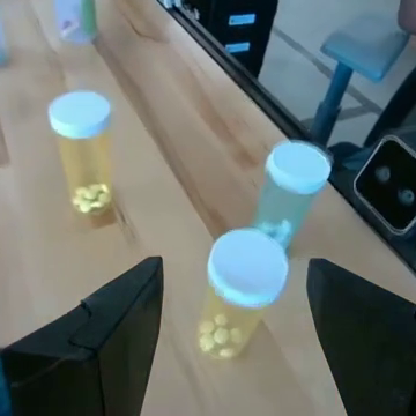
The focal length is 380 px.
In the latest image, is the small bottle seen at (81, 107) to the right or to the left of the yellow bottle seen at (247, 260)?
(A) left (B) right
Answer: A
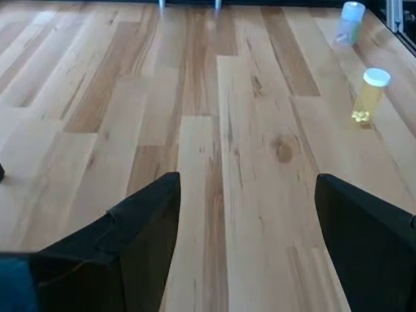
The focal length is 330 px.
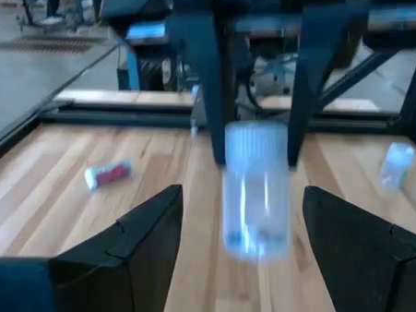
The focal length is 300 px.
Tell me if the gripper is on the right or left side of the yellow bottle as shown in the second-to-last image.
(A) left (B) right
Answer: A
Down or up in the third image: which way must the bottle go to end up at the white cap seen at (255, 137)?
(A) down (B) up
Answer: B
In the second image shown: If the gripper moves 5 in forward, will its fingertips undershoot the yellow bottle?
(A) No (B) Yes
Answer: B
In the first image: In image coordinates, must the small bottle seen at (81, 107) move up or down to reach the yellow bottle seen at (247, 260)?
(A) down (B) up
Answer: A
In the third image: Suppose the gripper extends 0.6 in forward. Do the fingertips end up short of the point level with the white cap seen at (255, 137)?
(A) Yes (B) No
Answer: A
